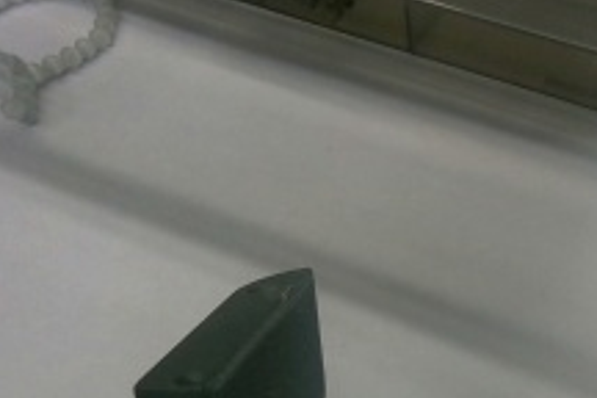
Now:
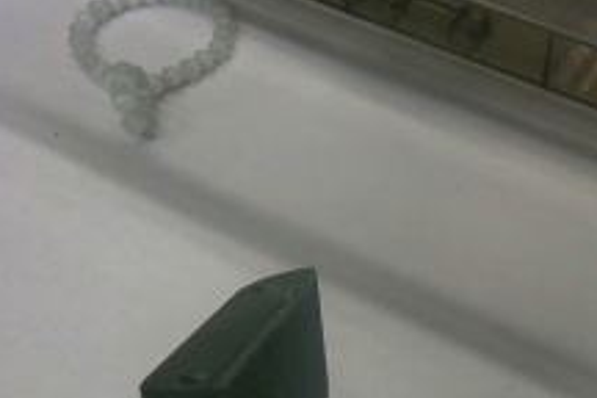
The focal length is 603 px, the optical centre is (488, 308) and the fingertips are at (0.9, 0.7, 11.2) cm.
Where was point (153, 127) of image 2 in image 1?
[35, 113]
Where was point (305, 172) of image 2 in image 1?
[183, 146]
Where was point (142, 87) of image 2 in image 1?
[20, 75]
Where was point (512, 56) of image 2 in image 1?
[374, 24]
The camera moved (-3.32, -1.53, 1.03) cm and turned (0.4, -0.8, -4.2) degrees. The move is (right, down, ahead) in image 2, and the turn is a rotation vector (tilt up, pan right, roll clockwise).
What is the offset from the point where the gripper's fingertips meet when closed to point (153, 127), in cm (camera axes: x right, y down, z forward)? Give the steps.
Match in image 1: (35, 113)
Lens distortion: small
With the camera's turn undone = (35, 113) rotated by (-0.4, 0.8, 4.2) degrees = (64, 88)
Shift in x = 64 - 153 = -89 px
Pixels from centre = 64 - 488 = -424 px
Depth = (focal length * move right - pixels from centre * move ahead) / shift = (603 * (-3.32) - (-424) * 1.03) / (-89) = (-2001.96 - (-436.72)) / (-89) = -1565.24 / (-89) = 17.6 cm
Right of the camera = (x - centre x) * depth / focal length = (153 - 488) * 17.6 / 603 = -9.8 cm
Down from the camera = (y - centre y) * depth / focal length = (127 - 308) * 17.6 / 603 = -5.3 cm
From the fingertips = (right, down, depth) - fingertips = (-9.8, -5.3, 17.6) - (0.9, 0.7, 11.2) = (-10.7, -6.0, 6.4) cm
Between the fingers? no
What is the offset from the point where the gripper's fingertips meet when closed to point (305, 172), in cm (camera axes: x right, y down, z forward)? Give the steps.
Match in image 1: (183, 146)
Lens distortion: small
With the camera's turn undone = (183, 146) rotated by (-0.4, 0.8, 4.2) degrees = (206, 130)
Shift in x = 206 - 305 = -99 px
Pixels from centre = 206 - 488 = -282 px
Depth = (focal length * move right - pixels from centre * move ahead) / shift = (603 * (-3.32) - (-282) * 1.03) / (-99) = (-2001.96 - (-290.46)) / (-99) = -1711.5 / (-99) = 17.3 cm
Right of the camera = (x - centre x) * depth / focal length = (305 - 488) * 17.3 / 603 = -5.3 cm
Down from the camera = (y - centre y) * depth / focal length = (172 - 308) * 17.3 / 603 = -3.9 cm
From the fingertips = (right, down, depth) - fingertips = (-5.3, -3.9, 17.3) - (0.9, 0.7, 11.2) = (-6.2, -4.6, 6.1) cm
Between the fingers? no
